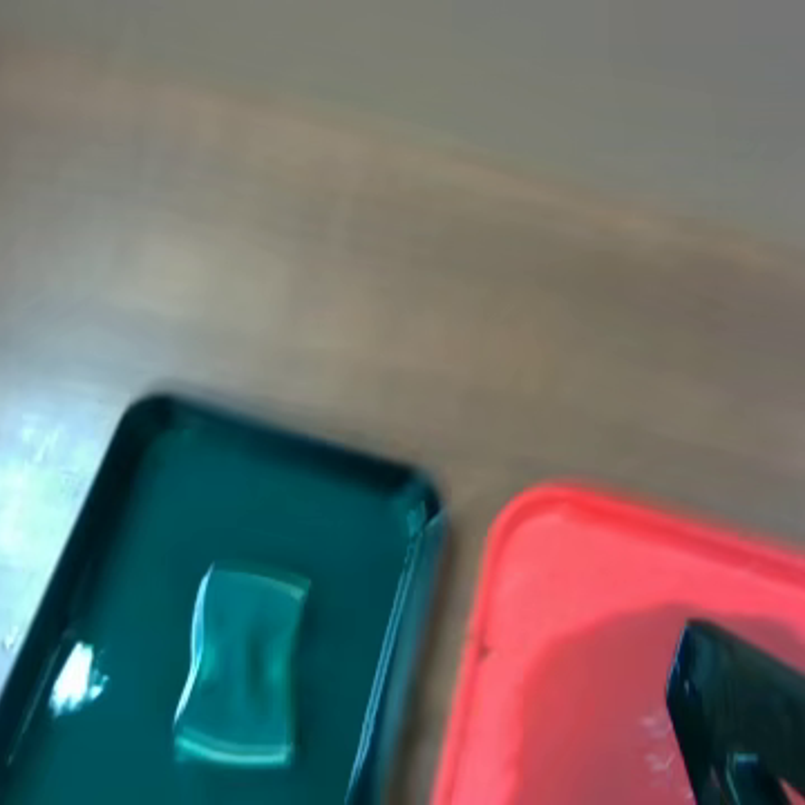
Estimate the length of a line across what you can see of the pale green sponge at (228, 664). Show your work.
Physical span ≈ 5.4 cm
Endpoints: (192, 661), (294, 670)
Span in pixels = √((294 − 192)² + (670 − 661)²) = 102 px
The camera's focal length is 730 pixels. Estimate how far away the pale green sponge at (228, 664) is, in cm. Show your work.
Distance from the camera = focal length × physical span ÷ span in pixels = 730 × 5.4 ÷ 102 = 38.6 cm
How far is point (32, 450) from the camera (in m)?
0.435
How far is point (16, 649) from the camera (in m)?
0.388
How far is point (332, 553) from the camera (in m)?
0.415
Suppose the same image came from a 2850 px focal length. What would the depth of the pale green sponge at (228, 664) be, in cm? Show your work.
Distance from the camera = focal length × physical span ÷ span in pixels = 2850 × 5.4 ÷ 102 = 150.9 cm
